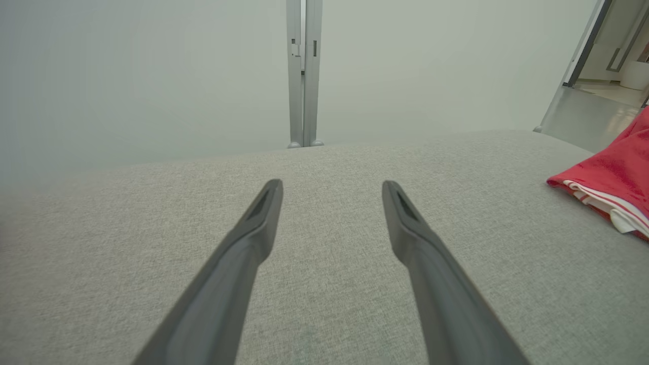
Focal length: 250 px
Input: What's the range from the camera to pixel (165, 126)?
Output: 23.1 inches
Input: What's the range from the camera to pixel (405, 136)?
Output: 32.0 inches
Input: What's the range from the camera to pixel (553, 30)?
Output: 30.3 inches
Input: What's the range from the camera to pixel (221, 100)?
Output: 23.4 inches
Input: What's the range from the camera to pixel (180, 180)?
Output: 11.5 inches
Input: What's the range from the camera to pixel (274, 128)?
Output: 26.4 inches
